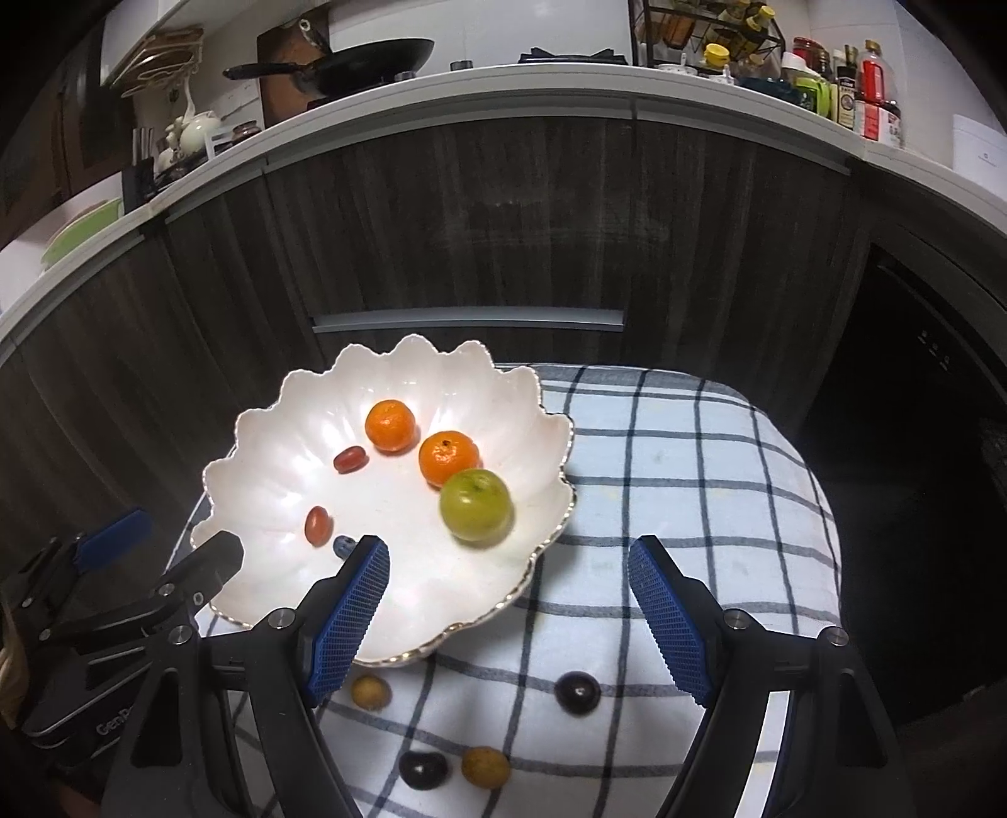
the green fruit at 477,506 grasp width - 46 millimetres
